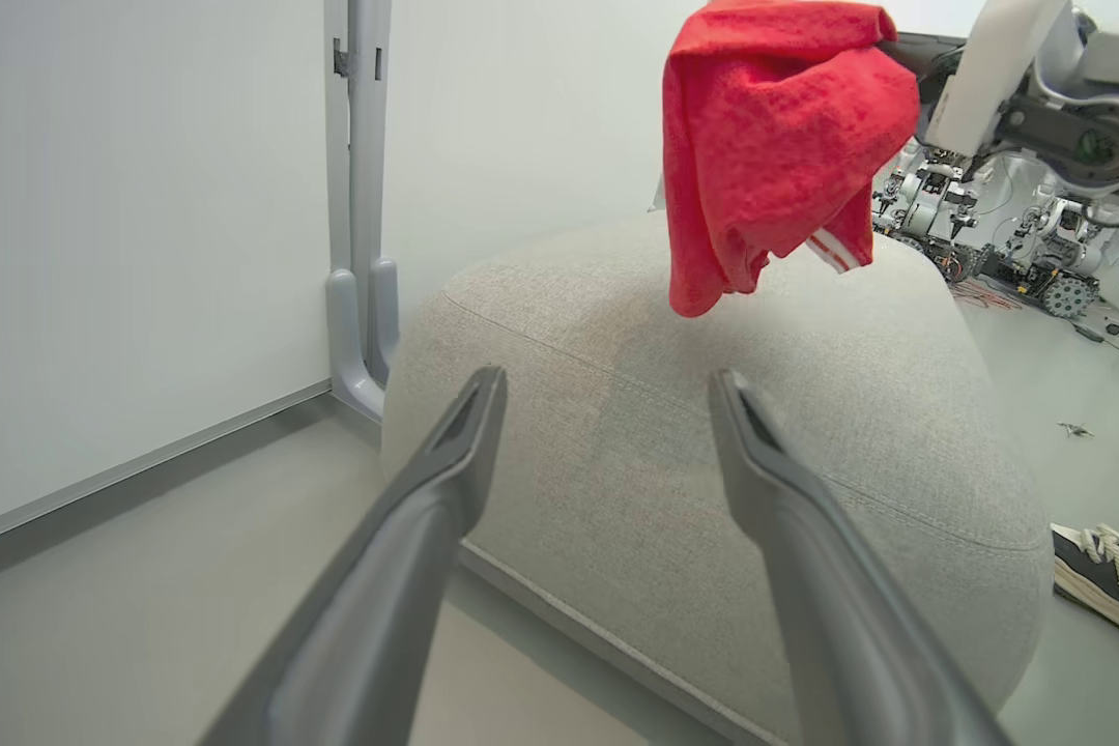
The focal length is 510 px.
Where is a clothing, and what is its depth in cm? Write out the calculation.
Pixel: (791, 99)
Edges: (664, 159), (893, 155)
Apparent size = √((893 - 664)² + (159 - 155)²) = 229 px
True size ≈ 10.6 cm
Distance = focal length × true size / apparent size = 510 × 10.6 / 229 = 23.6 cm
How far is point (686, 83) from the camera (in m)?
0.243
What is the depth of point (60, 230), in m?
0.386
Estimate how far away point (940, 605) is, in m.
0.300
